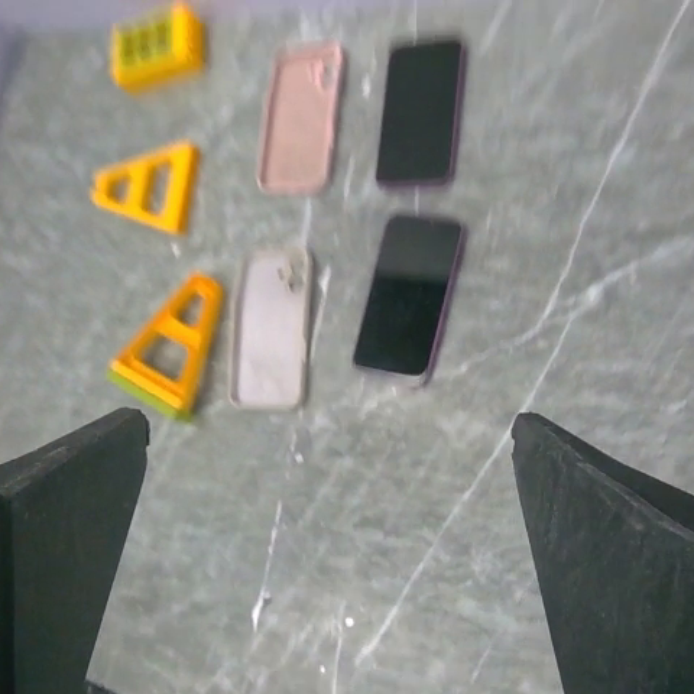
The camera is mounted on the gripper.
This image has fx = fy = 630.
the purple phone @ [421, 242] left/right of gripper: right
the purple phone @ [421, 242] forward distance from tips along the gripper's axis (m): 0.341
